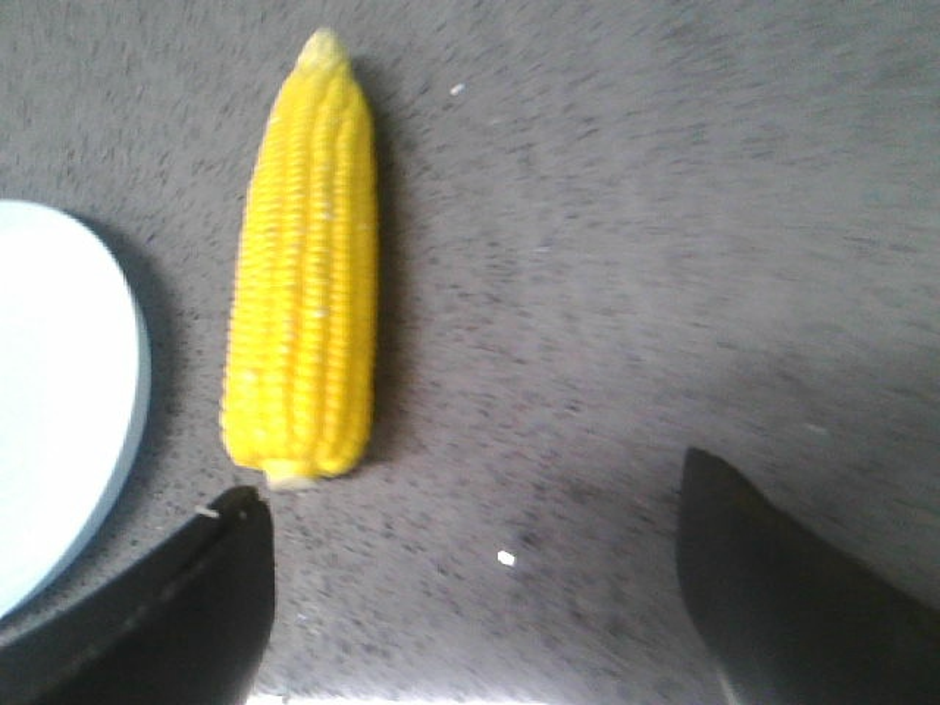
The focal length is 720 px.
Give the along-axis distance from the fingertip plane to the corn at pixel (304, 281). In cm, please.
13.3
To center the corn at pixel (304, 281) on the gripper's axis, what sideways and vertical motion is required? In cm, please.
left by 5.7, up by 0.4
